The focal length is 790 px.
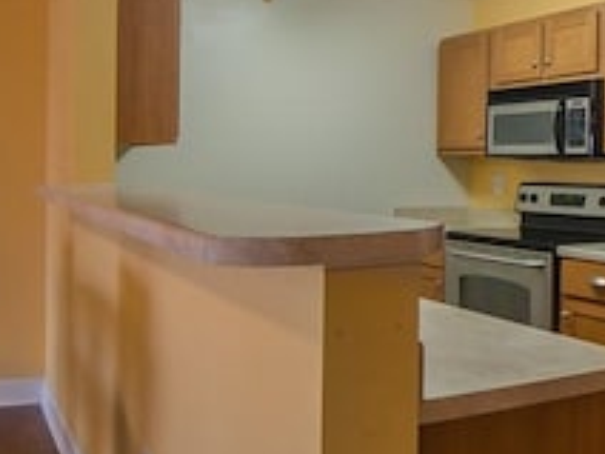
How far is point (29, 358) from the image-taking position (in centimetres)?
390

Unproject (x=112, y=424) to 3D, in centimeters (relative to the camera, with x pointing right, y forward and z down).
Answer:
(-60, 243, 61)

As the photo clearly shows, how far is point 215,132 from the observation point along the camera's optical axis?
14.3 feet

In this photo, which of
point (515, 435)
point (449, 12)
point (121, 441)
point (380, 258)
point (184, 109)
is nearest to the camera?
point (380, 258)

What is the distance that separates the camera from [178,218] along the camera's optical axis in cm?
138

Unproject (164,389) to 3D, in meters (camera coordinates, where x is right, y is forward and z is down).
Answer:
(-0.35, 1.92, 0.40)

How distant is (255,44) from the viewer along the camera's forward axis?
4.43 m

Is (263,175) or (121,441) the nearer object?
(121,441)

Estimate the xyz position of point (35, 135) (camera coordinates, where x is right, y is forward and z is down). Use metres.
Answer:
(-1.37, 3.82, -0.46)

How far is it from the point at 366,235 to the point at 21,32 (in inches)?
125

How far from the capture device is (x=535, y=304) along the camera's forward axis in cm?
384

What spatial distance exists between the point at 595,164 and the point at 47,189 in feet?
9.85

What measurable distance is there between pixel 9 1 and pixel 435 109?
105 inches

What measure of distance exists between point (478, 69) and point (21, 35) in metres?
2.62

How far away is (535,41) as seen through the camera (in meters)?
4.39

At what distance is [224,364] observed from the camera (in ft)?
5.05

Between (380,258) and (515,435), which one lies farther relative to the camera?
(515,435)

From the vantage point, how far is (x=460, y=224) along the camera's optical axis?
497cm

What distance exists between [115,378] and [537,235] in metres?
2.79

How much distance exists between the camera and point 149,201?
1857 mm

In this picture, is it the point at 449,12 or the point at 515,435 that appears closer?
the point at 515,435

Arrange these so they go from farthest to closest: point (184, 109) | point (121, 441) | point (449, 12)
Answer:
point (449, 12) > point (184, 109) > point (121, 441)

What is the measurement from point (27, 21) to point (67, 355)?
1709 mm
